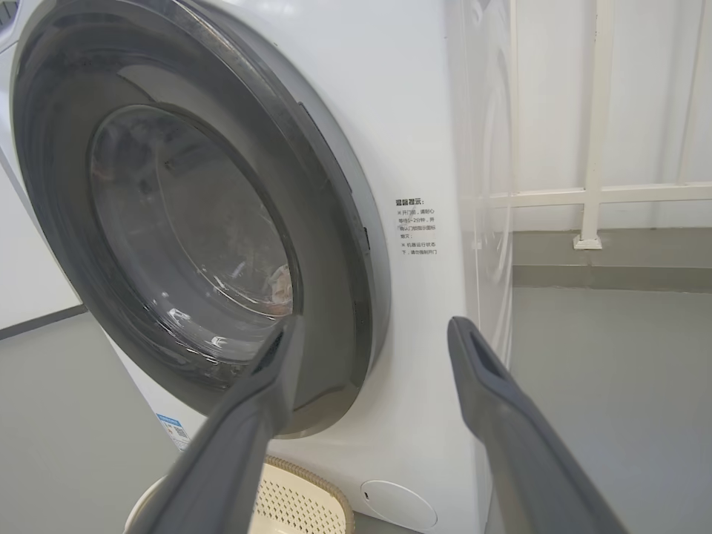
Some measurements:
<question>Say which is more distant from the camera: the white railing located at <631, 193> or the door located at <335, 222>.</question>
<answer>The white railing, it's more distant.</answer>
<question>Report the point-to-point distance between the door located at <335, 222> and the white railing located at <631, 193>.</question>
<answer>93.4 cm or so.</answer>
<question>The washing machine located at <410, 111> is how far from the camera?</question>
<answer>Depth: 23.7 cm.</answer>
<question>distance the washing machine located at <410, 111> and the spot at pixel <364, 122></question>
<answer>I'd say 3.4 cm.</answer>
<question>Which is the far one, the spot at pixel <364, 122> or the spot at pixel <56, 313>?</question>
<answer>I'd go with the spot at pixel <56, 313>.</answer>
